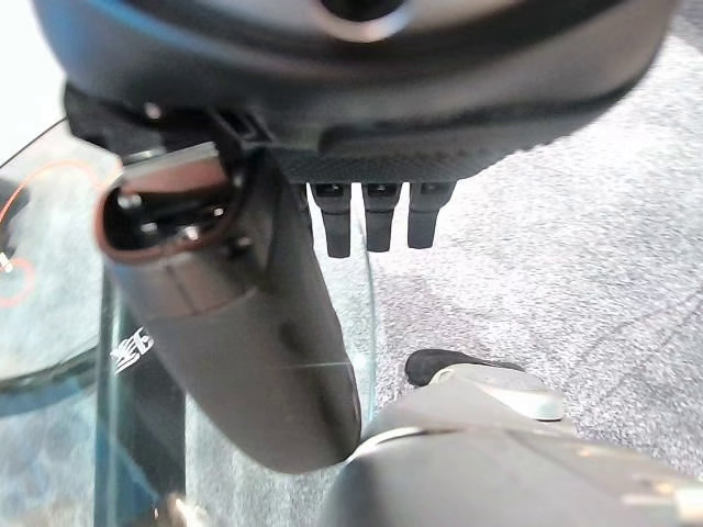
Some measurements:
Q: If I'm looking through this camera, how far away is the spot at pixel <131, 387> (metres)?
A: 0.365 metres
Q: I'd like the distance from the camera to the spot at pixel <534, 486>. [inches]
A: 6.3 inches
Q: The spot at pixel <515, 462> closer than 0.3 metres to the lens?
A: yep
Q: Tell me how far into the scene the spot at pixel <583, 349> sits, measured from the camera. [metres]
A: 0.555 metres
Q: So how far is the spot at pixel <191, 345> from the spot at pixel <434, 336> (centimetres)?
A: 57.4 centimetres
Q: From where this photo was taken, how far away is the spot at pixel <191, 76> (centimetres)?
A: 4.6 centimetres
